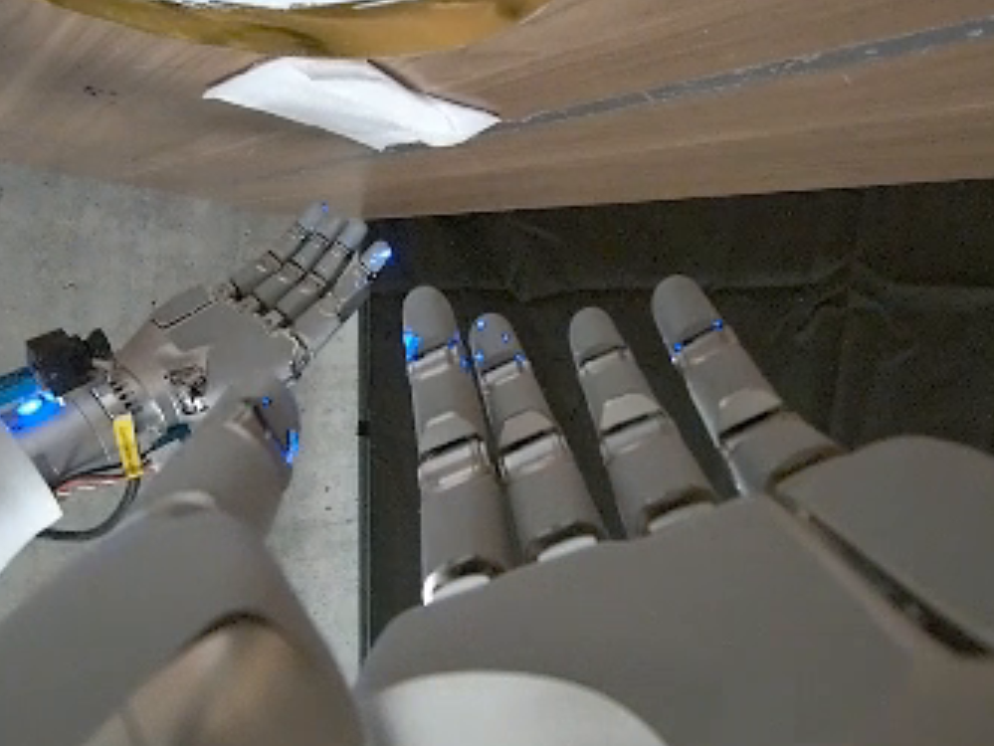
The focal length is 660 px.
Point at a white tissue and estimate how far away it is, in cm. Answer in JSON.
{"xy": [407, 120], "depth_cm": 45.9}
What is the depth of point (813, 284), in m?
0.555
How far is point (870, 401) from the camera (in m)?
0.522
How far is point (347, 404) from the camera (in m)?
1.219
